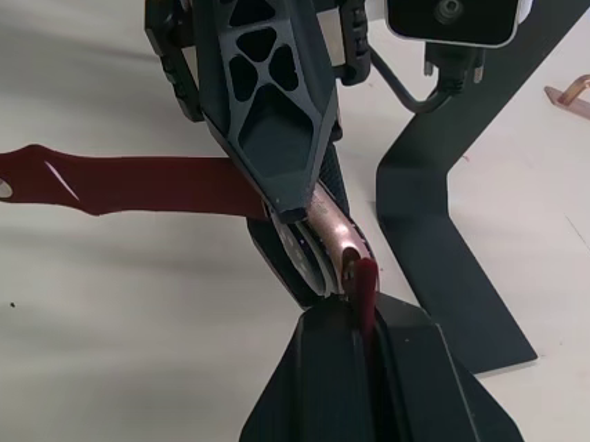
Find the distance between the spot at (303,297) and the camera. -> Roughly 13.1 centimetres from the viewpoint.
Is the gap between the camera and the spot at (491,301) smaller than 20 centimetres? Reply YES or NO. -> NO
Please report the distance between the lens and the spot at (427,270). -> The spot at (427,270) sits about 28.2 centimetres away.
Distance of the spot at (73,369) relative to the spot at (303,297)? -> I get 9.3 centimetres.
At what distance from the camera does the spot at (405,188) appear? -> Roughly 30.4 centimetres from the viewpoint.
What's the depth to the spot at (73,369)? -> 17.6 centimetres, roughly.
